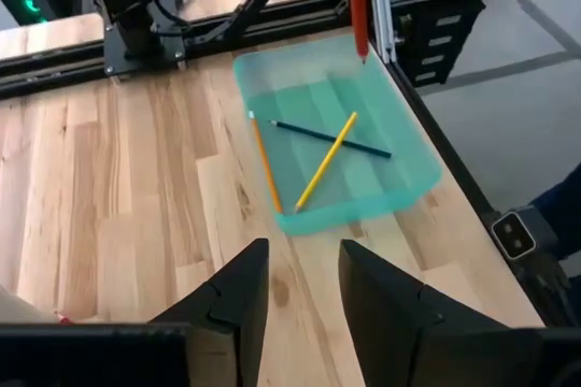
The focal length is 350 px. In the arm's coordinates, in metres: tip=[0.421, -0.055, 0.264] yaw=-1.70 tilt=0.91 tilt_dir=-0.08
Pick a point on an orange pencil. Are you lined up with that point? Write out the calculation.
Orange pencil: pixel (255, 125)
Where the gripper would land if it went straight down: (306, 362)
Error right in the picture ≈ -0.059 m
Error up in the picture ≈ 0.304 m
Picture right, in the arm's axes = (cos(yaw), sin(yaw)) = (cos(-1.70), sin(-1.70)) = (-0.129, -0.992)
Picture up, in the arm's axes = (-sin(yaw), cos(yaw)) = (0.992, -0.129)
Move = error right × picture right + error up × picture up = -0.059 × (-0.129, -0.992) + 0.304 × (0.992, -0.129) = (0.309, 0.019) m
Goal = tip + move = (0.421, -0.055) + (0.309, 0.019) = (0.730, -0.036) m
Length of the move = √(0.309² + 0.019²) = 0.310 m
Lined up (within 0.02 m)? 0.310 ≥ 0.02, so no
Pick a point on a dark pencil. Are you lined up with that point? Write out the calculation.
Dark pencil: pixel (279, 124)
Where the gripper would land if it went straight down: (306, 362)
Error right in the picture ≈ -0.025 m
Error up in the picture ≈ 0.303 m
Picture right, in the arm's axes = (cos(yaw), sin(yaw)) = (cos(-1.70), sin(-1.70)) = (-0.129, -0.992)
Picture up, in the arm's axes = (-sin(yaw), cos(yaw)) = (0.992, -0.129)
Move = error right × picture right + error up × picture up = -0.025 × (-0.129, -0.992) + 0.303 × (0.992, -0.129) = (0.304, -0.014) m
Goal = tip + move = (0.421, -0.055) + (0.304, -0.014) = (0.725, -0.069) m
Length of the move = √(0.304² + (-0.014)²) = 0.304 m
Lined up (within 0.02 m)? 0.304 ≥ 0.02, so no
